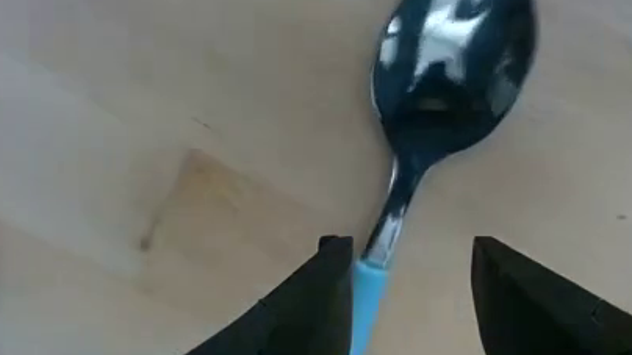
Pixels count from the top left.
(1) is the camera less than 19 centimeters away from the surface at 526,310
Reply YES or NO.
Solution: YES
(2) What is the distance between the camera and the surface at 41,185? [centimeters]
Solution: ~13.5 centimeters
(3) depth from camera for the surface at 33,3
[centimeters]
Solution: ~11.6 centimeters
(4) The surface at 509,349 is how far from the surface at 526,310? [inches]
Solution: ~0.5 inches
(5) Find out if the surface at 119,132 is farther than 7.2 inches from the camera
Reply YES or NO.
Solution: NO
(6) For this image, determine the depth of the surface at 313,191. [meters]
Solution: ~0.121 meters
